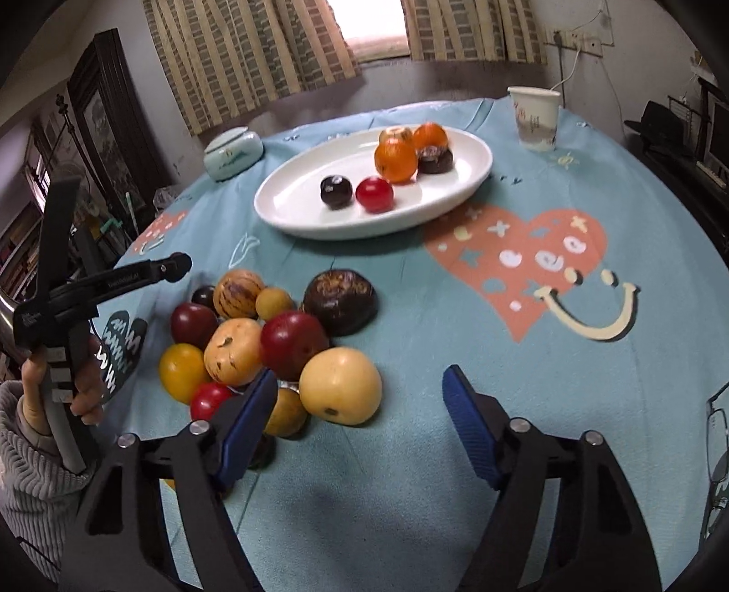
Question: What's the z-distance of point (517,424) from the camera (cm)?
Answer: ~6.8 cm.

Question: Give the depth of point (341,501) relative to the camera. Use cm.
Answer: ~10.5 cm.

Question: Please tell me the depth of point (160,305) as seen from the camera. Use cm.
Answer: ~25.3 cm.

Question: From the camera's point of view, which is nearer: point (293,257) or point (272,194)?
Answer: Point (293,257).

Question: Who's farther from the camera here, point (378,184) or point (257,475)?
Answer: Point (378,184).

